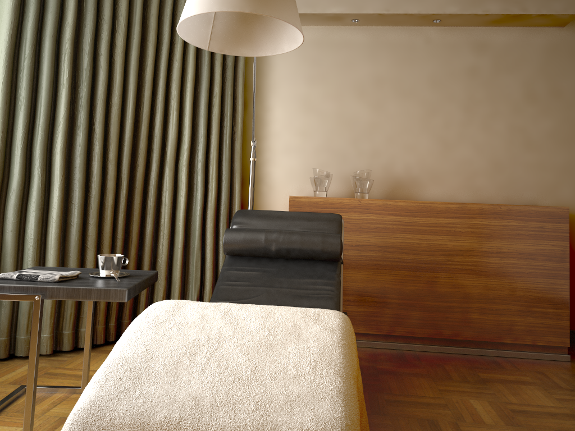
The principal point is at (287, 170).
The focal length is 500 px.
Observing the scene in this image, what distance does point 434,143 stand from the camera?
3486 millimetres

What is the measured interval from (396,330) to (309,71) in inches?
73.5

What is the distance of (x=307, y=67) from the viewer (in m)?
3.62

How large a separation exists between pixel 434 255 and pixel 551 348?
85 cm

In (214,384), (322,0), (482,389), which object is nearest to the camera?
(214,384)

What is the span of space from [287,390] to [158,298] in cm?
214

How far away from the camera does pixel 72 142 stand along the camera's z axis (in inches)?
107

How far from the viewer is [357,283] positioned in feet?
9.92

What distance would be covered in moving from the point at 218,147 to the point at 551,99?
2.32m

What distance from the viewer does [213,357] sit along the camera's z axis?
1188 mm

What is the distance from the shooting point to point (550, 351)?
291 cm

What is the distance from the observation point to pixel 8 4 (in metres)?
2.51

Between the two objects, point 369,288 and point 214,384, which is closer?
point 214,384

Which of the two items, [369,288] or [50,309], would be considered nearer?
[50,309]

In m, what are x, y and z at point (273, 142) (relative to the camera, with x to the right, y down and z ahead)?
(-0.10, -0.21, 3.60)

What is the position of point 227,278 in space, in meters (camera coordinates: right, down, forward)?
(-0.27, 0.49, 2.28)

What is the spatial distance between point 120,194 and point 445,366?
2.05 metres

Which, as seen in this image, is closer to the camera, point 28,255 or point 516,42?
point 28,255

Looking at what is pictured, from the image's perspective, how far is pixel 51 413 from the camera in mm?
1868

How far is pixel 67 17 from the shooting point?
269cm

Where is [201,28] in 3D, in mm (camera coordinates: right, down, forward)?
(-329, -545, 1895)

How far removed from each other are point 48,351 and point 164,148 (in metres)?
1.29

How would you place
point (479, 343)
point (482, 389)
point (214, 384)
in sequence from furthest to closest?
point (479, 343)
point (482, 389)
point (214, 384)
